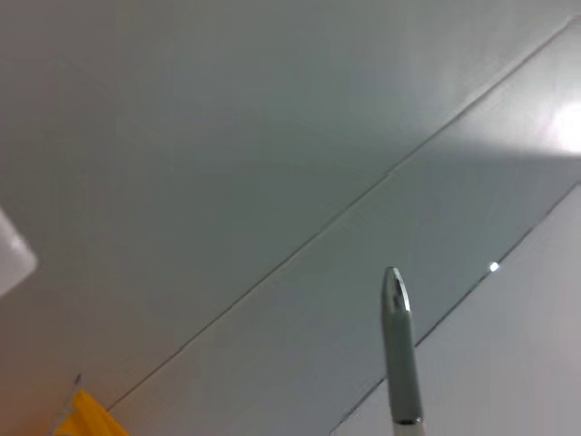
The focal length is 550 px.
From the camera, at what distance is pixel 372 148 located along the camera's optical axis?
0.625m

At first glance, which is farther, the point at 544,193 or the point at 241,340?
the point at 544,193

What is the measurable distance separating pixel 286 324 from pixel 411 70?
1.070 ft

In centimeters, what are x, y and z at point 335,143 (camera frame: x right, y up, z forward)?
(5.4, 8.0, 57.9)

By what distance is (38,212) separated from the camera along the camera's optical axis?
0.406m

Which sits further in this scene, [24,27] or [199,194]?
[199,194]

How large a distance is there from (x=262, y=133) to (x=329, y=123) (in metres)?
0.085

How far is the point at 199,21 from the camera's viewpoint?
0.420m

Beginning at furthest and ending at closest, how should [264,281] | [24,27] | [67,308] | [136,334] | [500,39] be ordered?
[500,39], [264,281], [136,334], [67,308], [24,27]

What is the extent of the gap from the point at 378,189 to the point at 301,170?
0.141 metres

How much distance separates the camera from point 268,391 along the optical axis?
70.4cm

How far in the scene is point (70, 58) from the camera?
37.3 cm

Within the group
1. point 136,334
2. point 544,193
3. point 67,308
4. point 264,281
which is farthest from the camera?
point 544,193

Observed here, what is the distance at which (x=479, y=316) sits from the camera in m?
0.948

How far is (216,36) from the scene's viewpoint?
435 mm

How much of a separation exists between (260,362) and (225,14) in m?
0.406

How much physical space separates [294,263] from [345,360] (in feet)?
0.812

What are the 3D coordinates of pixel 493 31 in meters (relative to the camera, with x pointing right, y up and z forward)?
(0.253, 0.229, 0.677)

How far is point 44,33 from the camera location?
1.171ft

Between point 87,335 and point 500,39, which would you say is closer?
point 87,335

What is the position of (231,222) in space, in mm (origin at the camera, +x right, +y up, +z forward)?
(-50, -3, 532)

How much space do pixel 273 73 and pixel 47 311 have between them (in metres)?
0.273

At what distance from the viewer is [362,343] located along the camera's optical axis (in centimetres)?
81.3
